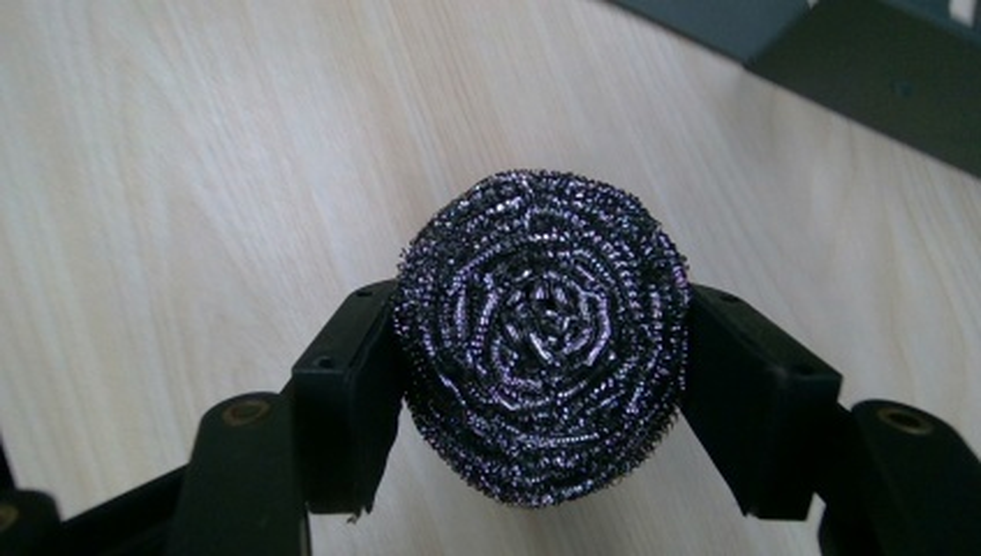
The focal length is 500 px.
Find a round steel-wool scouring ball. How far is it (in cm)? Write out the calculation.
Location: (542, 295)
Opposite edges: (526, 506), (551, 173)
Size in the image = √((551 - 526)² + (506 - 173)²) = 334 px
Physical size ≈ 5.1 cm
Distance = focal length · physical size / size in the image = 500 · 5.1 / 334 = 7.6 cm
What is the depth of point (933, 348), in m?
0.142
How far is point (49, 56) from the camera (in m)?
0.145
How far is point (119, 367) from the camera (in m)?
0.142
